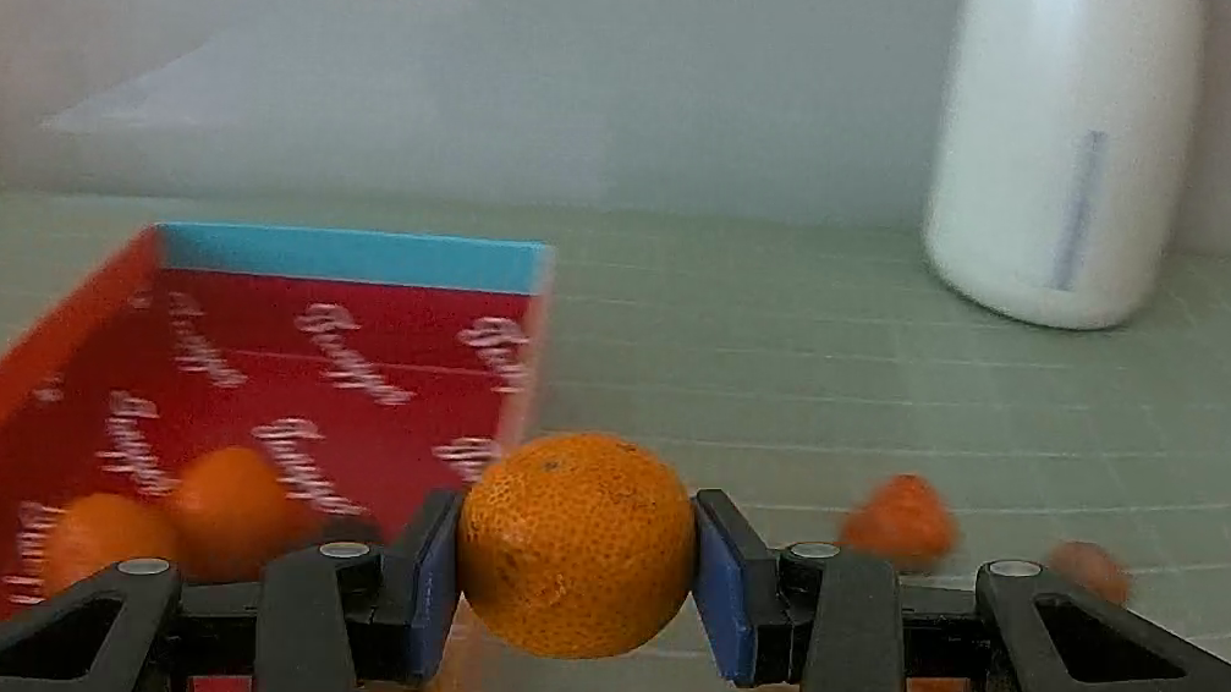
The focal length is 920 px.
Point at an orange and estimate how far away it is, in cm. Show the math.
Pixel: (576, 530)
Endpoints: (576, 434), (576, 657)
Span in pixels = 657 − 434 = 223 px
Physical span ≈ 3.2 cm
Distance from the camera = focal length × physical span / span in pixels = 920 × 3.2 / 223 = 13.2 cm
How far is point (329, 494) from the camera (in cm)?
29.6
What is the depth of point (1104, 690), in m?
0.066
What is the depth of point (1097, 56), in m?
0.356
